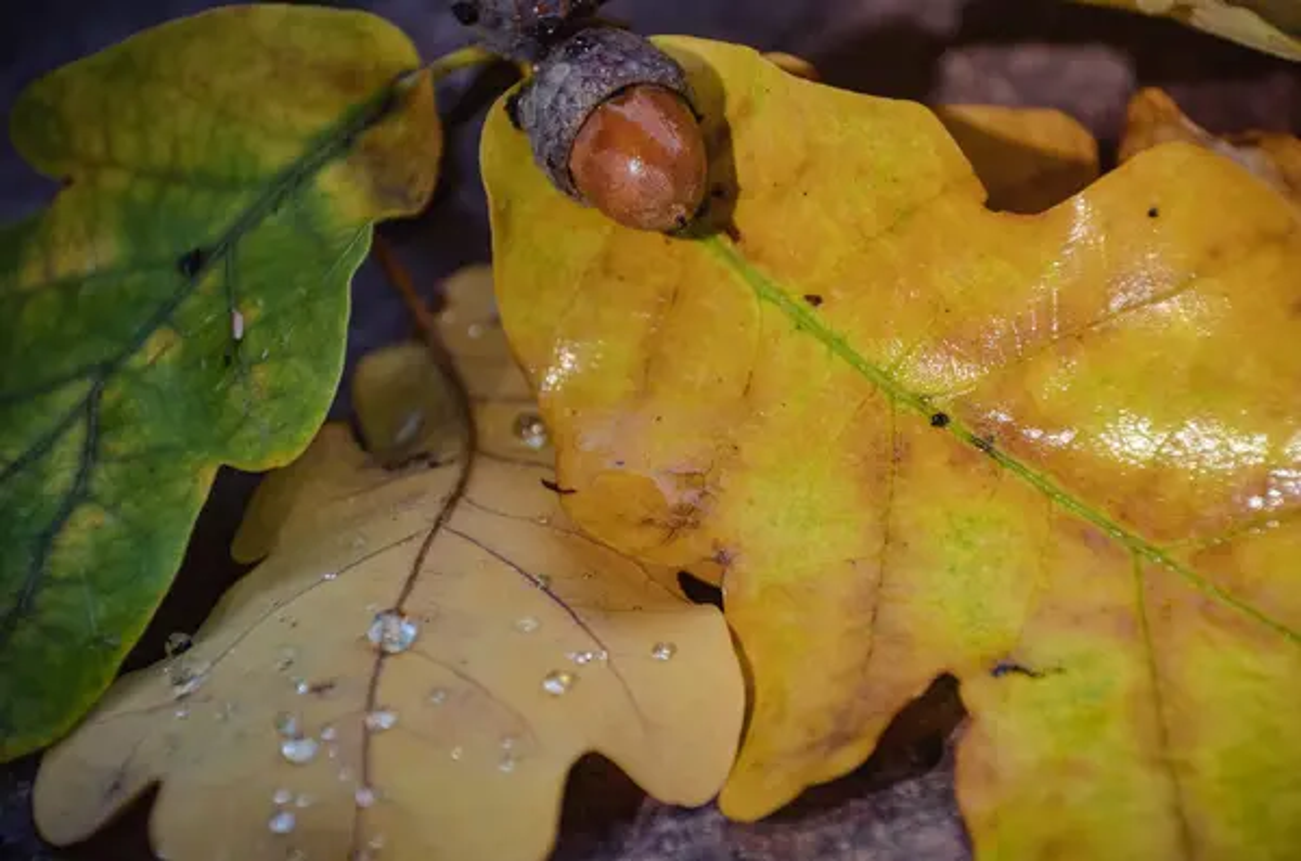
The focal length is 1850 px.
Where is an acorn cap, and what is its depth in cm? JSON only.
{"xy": [586, 92], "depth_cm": 17.6}
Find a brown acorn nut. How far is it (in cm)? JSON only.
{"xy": [616, 129], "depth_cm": 17.3}
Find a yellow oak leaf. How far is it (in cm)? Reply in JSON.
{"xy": [1022, 152], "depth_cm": 20.0}
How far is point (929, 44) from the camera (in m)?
0.211
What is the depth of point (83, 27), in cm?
20.9
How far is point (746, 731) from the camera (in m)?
0.177
